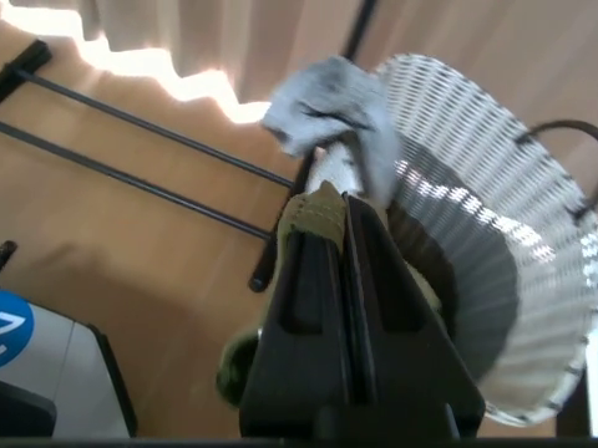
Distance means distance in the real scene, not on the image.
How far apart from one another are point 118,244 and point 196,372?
0.286 meters

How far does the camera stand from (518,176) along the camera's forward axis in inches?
23.06

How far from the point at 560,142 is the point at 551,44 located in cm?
20.8

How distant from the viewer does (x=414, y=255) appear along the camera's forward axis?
80.8 centimetres

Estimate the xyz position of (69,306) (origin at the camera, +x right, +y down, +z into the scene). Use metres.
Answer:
(-0.406, 0.147, 0.722)

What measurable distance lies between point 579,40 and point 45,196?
1053mm

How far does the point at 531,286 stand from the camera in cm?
56.8

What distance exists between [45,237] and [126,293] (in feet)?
0.634

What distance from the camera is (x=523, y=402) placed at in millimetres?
418

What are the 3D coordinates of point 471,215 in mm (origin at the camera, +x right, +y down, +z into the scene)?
(292, -13, 677)

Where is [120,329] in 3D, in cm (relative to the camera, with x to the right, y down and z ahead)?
(-31.3, 18.5, 71.6)

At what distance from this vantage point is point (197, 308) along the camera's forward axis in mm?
756

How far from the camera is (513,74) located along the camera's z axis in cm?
81.9

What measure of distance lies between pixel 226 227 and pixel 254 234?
0.060m

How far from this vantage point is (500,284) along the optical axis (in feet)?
2.064

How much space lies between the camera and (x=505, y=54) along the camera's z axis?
0.799 metres

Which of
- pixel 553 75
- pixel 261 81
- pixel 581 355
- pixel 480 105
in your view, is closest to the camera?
pixel 581 355

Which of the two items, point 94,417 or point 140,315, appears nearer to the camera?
point 94,417

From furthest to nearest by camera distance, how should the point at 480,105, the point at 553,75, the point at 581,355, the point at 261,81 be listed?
the point at 261,81 → the point at 553,75 → the point at 480,105 → the point at 581,355

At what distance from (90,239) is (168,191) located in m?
0.176

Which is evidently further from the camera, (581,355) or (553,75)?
(553,75)

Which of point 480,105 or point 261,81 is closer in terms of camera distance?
point 480,105

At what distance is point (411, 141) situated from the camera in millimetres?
718
